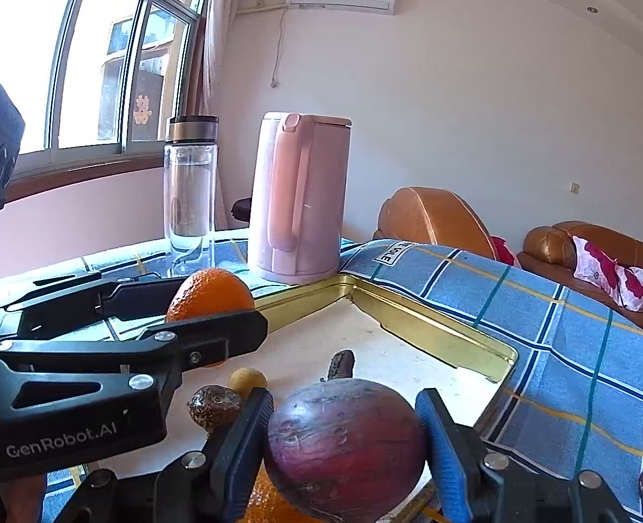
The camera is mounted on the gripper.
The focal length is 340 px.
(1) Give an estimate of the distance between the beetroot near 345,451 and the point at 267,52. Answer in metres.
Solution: Roughly 2.742 m.
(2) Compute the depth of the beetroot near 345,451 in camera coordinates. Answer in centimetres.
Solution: Roughly 7.6 cm.
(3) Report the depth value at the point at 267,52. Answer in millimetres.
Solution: Roughly 2197 mm.
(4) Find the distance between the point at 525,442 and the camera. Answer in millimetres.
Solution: Roughly 191 mm.
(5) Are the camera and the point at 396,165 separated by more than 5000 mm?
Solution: No.
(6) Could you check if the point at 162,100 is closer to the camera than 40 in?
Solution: No.
